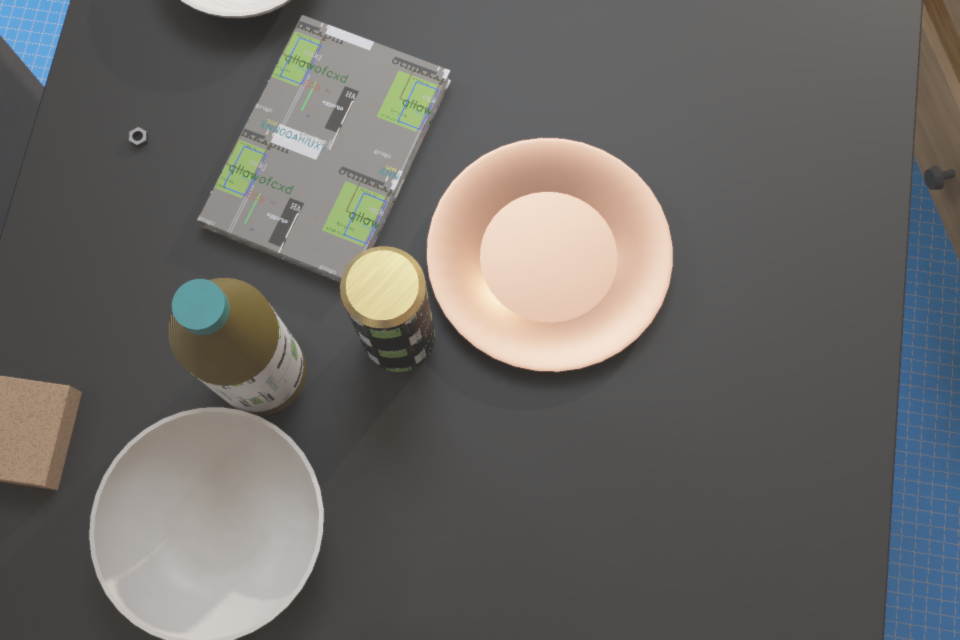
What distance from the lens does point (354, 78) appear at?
82.1cm

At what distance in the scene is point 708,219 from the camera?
80.7cm

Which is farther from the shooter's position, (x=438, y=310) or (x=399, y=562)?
(x=438, y=310)

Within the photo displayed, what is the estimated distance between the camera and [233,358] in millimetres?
639

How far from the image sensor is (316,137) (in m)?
0.81

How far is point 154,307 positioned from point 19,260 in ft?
0.36

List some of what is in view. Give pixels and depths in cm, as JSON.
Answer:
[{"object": "bottle", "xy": [236, 345], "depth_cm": 63.5}, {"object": "bowl", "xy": [206, 525], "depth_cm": 74.5}]

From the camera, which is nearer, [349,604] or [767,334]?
[349,604]

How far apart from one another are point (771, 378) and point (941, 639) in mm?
847

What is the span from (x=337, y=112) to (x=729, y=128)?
0.30 metres

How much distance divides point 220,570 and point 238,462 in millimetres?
75

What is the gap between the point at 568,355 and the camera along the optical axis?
76.7 cm

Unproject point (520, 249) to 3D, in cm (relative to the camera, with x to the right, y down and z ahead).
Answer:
(3.0, -5.3, 79.8)

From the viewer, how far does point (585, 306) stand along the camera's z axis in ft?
2.58

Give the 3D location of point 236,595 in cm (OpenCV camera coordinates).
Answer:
(-16.7, 18.9, 72.8)

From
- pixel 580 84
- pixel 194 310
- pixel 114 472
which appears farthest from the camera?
pixel 580 84

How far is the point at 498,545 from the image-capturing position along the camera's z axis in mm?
745

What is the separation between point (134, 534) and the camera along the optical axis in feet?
2.40
